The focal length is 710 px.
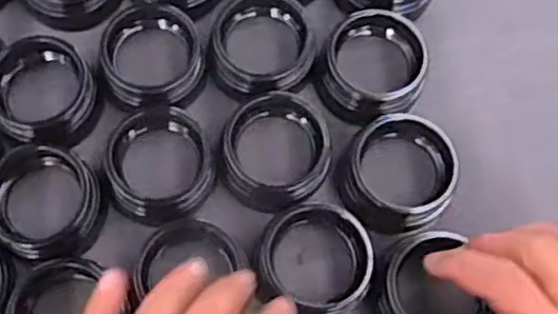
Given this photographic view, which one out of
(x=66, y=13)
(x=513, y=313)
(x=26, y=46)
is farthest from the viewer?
(x=66, y=13)

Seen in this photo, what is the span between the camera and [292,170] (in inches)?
17.56

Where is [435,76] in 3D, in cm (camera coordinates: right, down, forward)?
(10.4, -5.4, 49.1)

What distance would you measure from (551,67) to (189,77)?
0.763 feet

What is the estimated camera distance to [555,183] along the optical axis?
0.455m

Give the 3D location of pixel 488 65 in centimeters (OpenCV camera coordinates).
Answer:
(13.6, -6.0, 47.9)

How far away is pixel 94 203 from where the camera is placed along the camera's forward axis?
407 mm

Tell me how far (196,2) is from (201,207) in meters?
0.140

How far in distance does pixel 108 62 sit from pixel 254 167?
0.362ft

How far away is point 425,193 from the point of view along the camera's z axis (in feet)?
1.445

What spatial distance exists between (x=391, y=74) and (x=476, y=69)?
0.056 m

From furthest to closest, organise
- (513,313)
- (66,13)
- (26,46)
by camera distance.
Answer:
(66,13)
(26,46)
(513,313)

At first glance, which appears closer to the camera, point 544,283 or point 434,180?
point 544,283

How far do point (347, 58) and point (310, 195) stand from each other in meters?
0.105

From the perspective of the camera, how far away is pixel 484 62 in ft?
1.575

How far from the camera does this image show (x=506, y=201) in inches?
18.23

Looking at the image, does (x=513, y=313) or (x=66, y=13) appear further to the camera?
(x=66, y=13)

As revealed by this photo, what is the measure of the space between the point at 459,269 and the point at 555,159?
0.138 meters

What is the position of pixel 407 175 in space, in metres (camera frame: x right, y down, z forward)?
(0.079, 0.011, 0.447)

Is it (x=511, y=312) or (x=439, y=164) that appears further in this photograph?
(x=439, y=164)

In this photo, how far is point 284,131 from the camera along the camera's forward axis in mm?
451

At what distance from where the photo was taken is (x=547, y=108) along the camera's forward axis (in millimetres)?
466

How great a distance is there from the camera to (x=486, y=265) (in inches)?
14.04
